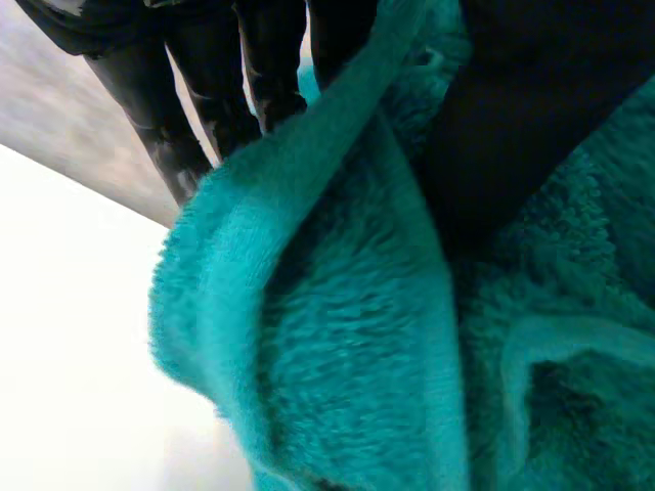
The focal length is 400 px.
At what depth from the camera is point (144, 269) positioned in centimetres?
44.6

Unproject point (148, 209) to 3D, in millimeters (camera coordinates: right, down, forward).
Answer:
(-240, -53, 535)

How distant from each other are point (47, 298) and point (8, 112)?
26.6 cm

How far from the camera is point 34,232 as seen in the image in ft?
1.265

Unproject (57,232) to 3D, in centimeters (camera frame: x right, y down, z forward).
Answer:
(-27.4, -1.7, 40.3)

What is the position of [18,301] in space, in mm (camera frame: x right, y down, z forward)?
(-260, 44, 335)

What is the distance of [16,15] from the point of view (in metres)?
0.438

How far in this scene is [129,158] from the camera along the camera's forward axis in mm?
509

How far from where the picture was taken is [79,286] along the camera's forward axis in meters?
0.375

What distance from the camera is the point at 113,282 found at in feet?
1.330

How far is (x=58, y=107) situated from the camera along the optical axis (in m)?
0.474

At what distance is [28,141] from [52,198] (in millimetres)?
103

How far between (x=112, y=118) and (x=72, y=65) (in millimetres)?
67

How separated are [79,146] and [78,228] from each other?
133mm

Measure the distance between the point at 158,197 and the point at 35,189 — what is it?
0.444ft

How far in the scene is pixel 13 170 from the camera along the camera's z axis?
44.0 cm

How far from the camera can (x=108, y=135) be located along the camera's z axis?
0.496 m
